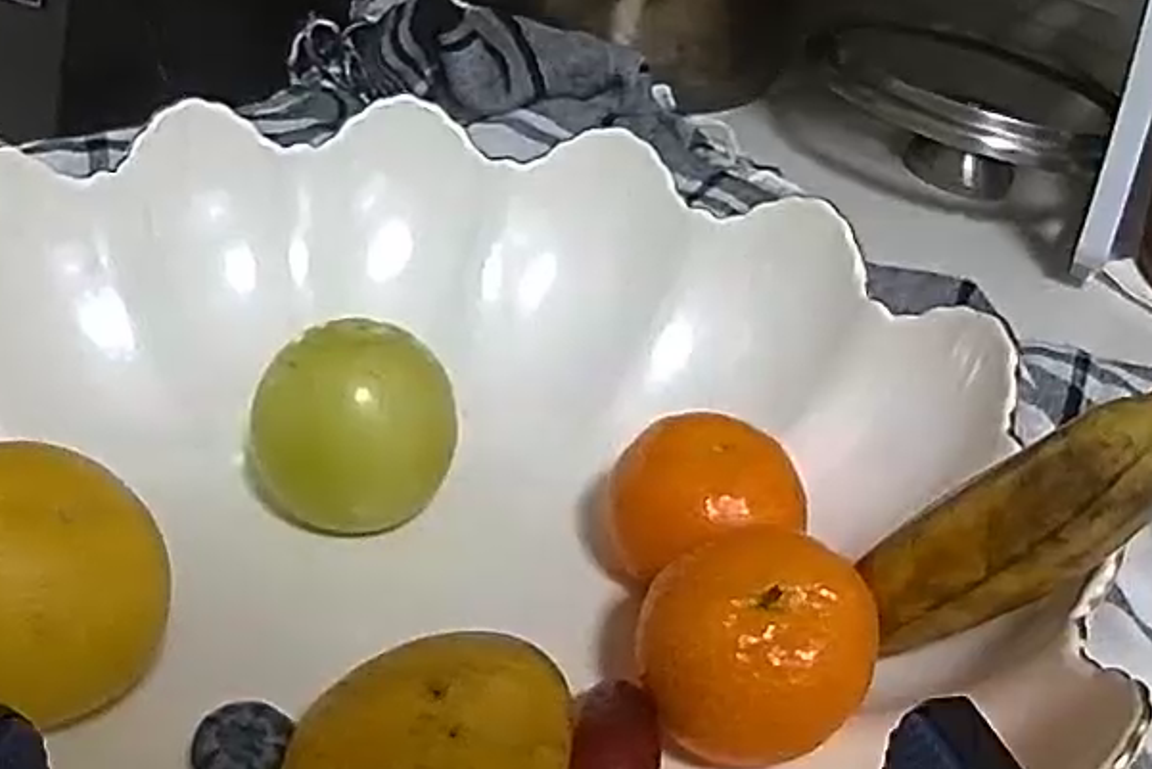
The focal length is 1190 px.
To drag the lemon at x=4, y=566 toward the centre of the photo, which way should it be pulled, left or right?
Right
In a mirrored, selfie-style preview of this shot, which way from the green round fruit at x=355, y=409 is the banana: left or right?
Left
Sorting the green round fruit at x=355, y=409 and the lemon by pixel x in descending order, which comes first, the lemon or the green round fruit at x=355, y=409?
The green round fruit
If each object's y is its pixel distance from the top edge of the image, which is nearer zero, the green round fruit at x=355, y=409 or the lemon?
The green round fruit
